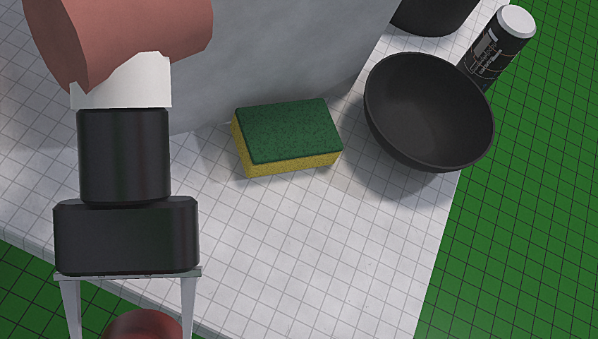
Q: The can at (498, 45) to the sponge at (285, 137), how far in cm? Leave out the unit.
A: 29.1
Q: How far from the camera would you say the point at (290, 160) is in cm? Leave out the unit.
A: 77.1
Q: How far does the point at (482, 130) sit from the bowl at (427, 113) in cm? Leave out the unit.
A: 7.6
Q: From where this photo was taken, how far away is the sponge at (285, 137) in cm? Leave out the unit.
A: 77.4
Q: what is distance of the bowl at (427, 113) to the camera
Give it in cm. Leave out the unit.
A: 89.5
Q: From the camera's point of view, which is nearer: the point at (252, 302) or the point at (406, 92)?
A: point at (252, 302)
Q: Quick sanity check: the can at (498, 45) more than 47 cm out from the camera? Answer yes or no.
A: yes
